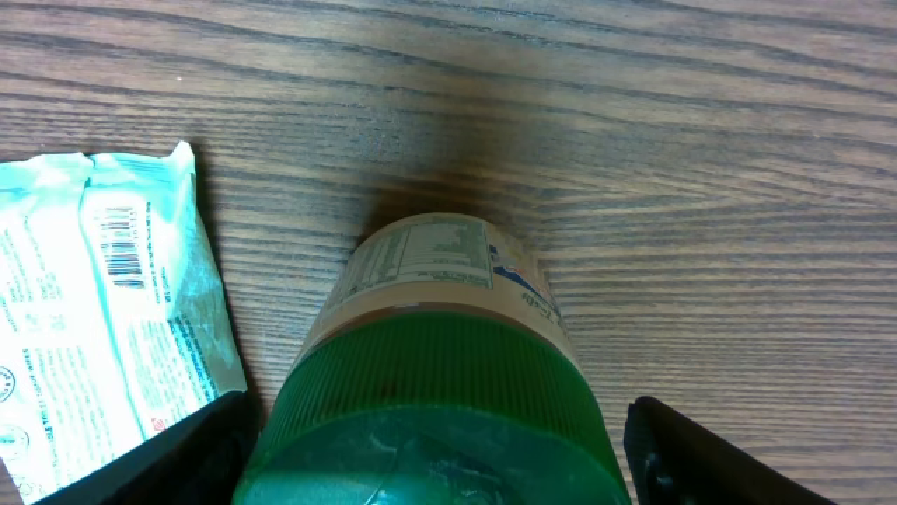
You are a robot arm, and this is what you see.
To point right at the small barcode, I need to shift 90 mm to the left and 28 mm up.
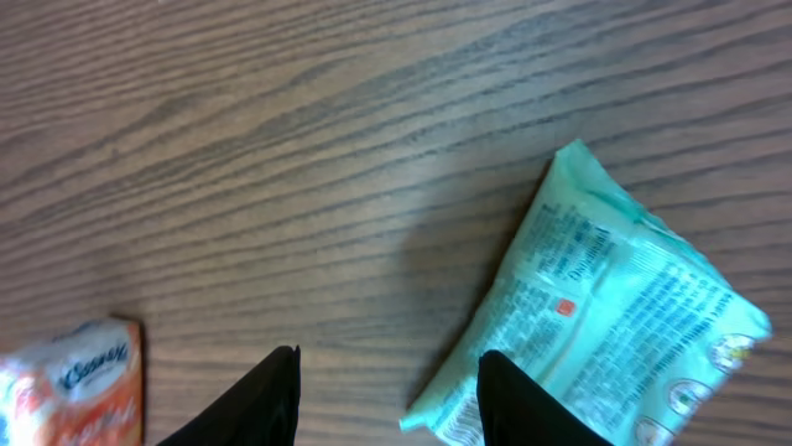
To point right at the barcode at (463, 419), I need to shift 27 mm to the right and 60 mm down.
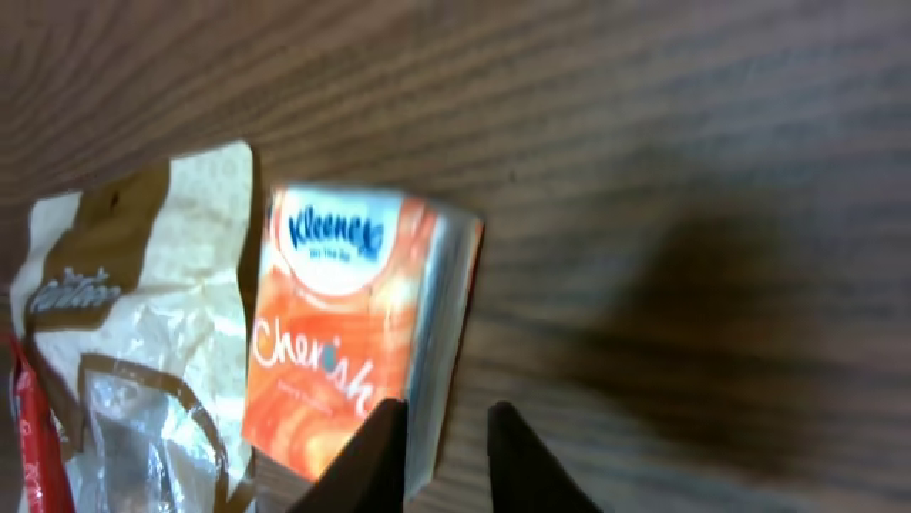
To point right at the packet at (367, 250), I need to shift 19 mm to the left and 28 mm up.
